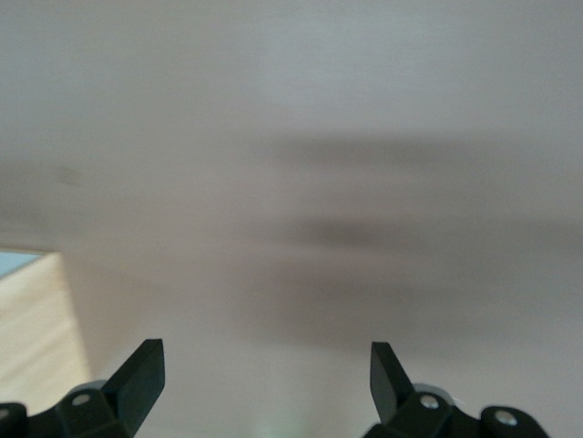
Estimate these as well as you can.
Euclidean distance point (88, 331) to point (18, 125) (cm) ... 32.2
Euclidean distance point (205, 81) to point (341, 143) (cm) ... 17.1
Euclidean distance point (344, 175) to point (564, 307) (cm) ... 31.9
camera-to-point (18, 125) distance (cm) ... 45.6
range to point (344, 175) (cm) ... 41.6
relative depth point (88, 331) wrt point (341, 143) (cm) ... 15.8
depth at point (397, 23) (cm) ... 35.5
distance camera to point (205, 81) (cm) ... 40.3
